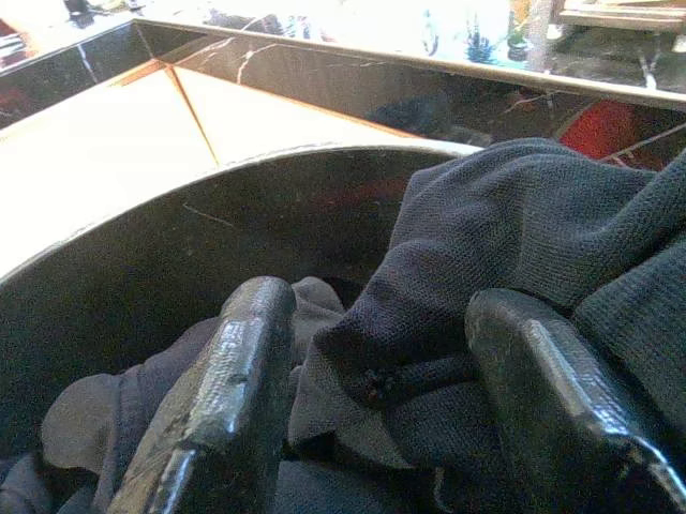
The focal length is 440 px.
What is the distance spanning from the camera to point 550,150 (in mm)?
113

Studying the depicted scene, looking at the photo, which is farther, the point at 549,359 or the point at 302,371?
the point at 302,371

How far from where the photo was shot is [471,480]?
92 millimetres

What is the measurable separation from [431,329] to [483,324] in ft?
0.045

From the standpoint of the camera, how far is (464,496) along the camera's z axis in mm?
94

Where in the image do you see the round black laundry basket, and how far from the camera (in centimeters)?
(161,225), 21.5 centimeters

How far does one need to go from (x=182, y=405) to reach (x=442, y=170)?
0.314 feet

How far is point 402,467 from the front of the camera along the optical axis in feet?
0.341

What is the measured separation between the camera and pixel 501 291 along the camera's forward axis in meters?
0.097

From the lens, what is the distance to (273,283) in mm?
101

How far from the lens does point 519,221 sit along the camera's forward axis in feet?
0.327

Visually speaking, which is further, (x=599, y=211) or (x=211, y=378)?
(x=599, y=211)

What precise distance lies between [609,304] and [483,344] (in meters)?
0.031

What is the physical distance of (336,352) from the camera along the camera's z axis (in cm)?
11.1

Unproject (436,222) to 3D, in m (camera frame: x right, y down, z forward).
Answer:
(0.023, -0.009, 0.113)

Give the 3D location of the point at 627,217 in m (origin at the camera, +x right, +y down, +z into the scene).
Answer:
(0.050, -0.007, 0.078)

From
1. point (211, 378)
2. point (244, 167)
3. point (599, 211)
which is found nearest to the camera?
point (211, 378)
